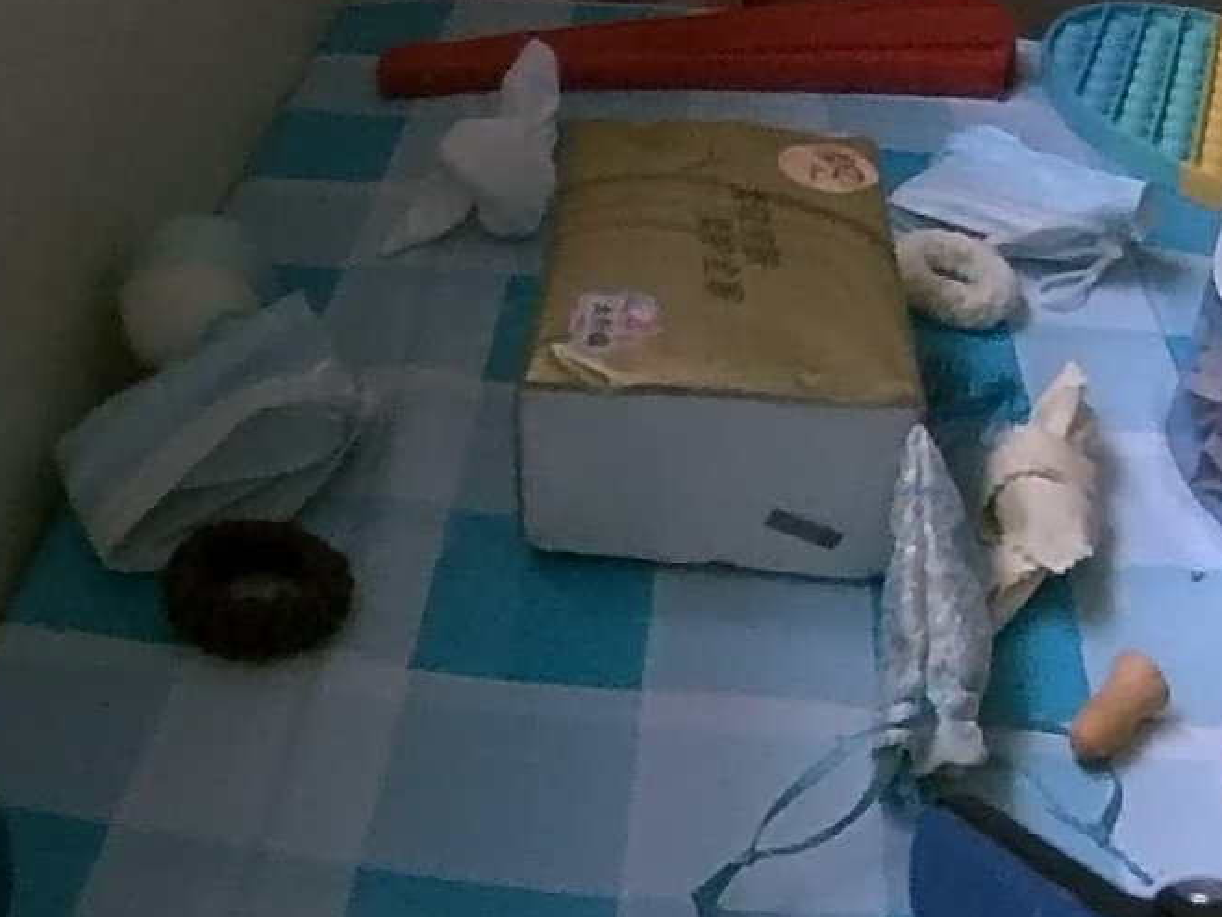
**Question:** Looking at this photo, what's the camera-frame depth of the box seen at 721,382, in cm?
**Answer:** 31 centimeters

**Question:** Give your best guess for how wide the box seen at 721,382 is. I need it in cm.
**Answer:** 9 centimeters

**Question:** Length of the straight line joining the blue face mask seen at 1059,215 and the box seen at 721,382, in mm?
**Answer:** 194 millimeters

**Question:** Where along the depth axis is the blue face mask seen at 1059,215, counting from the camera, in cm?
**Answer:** 42 centimeters

